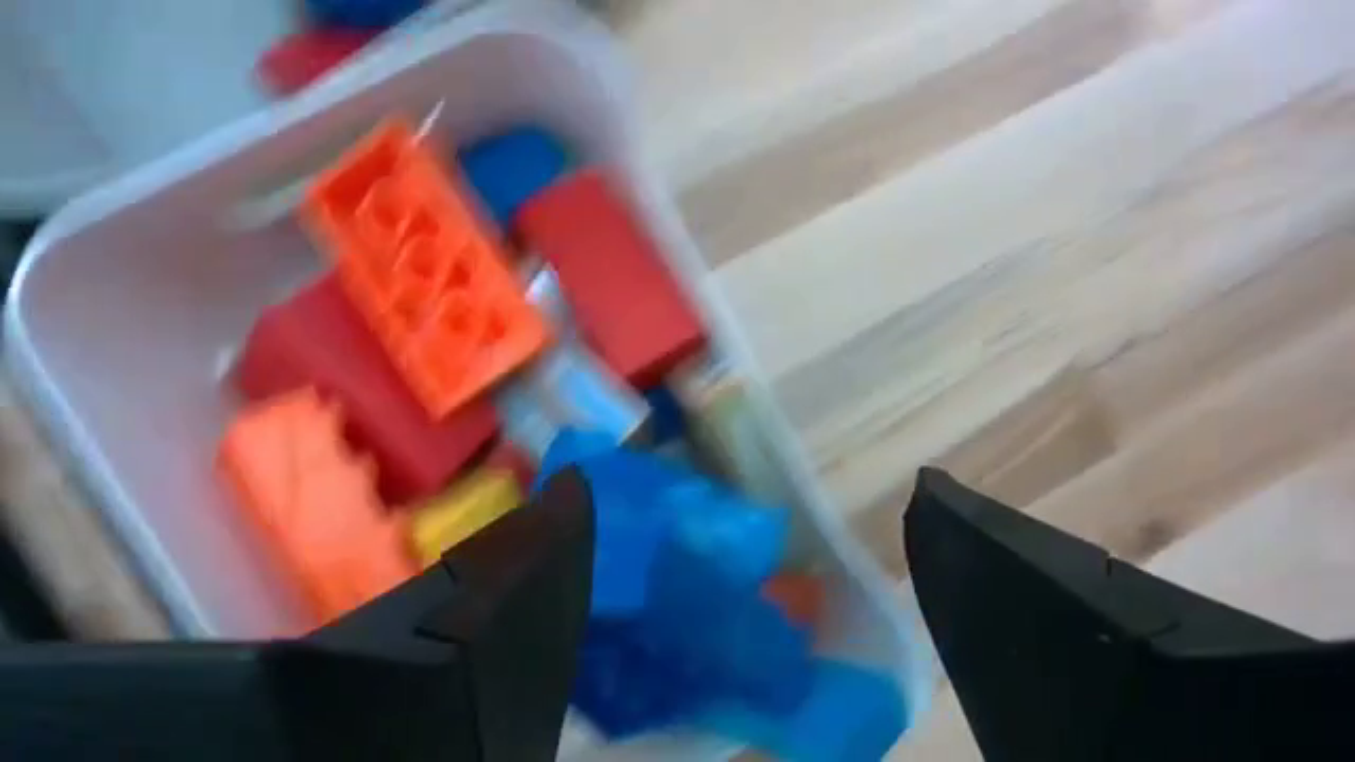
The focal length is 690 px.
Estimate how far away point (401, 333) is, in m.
0.17
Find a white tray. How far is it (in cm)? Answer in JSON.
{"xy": [128, 276], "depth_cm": 15.3}
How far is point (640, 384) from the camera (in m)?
0.19
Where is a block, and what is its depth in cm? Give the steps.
Location: (488, 363)
Edge pixels: (348, 152), (494, 383)
Apparent span = sqrt((494 - 348)^2 + (383 - 152)^2) = 273 px
Physical span: about 6.5 cm
Distance from the camera = focal length * physical span / apparent span = 690 * 6.5 / 273 = 16.4 cm
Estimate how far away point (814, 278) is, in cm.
24.5
